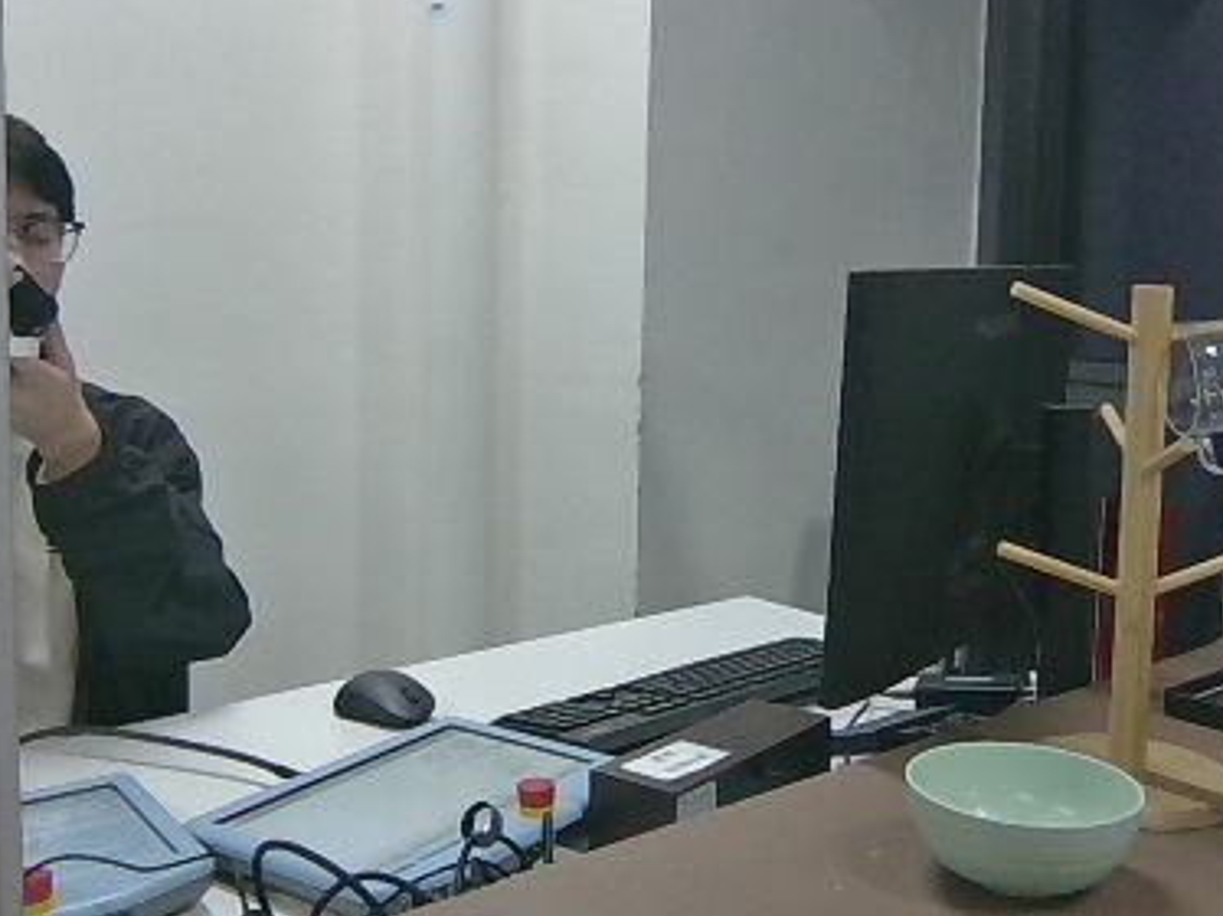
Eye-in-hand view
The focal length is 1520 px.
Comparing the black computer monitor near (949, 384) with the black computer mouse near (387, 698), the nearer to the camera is the black computer monitor.
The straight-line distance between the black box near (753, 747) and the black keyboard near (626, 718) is 21.2 cm.
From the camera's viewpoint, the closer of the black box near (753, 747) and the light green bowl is the light green bowl.
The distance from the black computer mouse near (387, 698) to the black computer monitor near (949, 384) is 61.7 cm.
